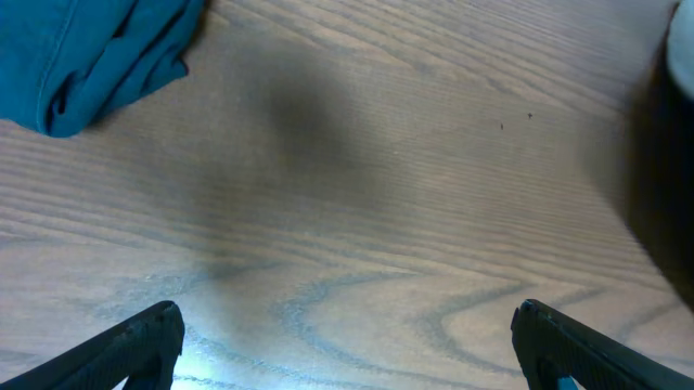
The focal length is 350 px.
**Question:** How far away does the surface at x=513, y=289 sit from the point where this was shot?
1) 302 mm
2) 209 mm
3) 631 mm
4) 436 mm
**Answer:** 1

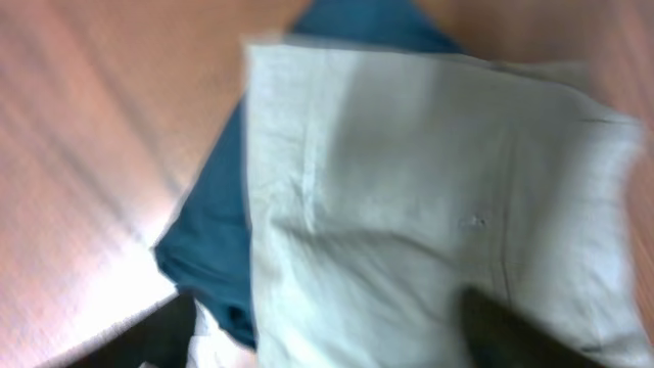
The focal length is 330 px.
**Question:** How far away does the surface at x=206, y=26 sit from the point where this was shot?
1) 937 mm
2) 147 mm
3) 506 mm
4) 273 mm
**Answer:** 4

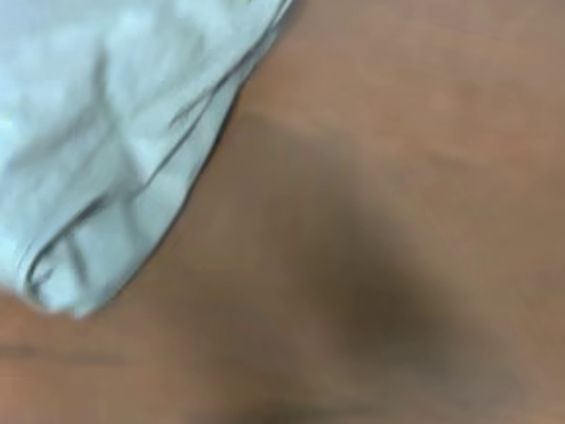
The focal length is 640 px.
**Question:** How far away does the surface at x=114, y=244 sit from the point where this was shot?
1) 374 mm
2) 1313 mm
3) 864 mm
4) 568 mm
**Answer:** 1

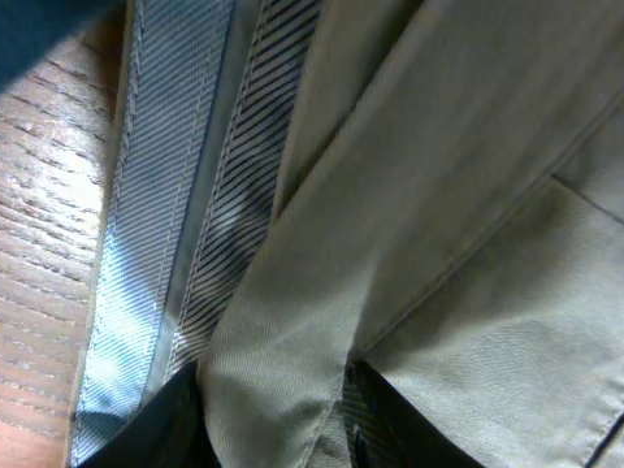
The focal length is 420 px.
**Question:** How far away does the surface at x=593, y=324 sit from the point where this was shot?
1) 100 mm
2) 31 mm
3) 56 mm
4) 17 mm
**Answer:** 1

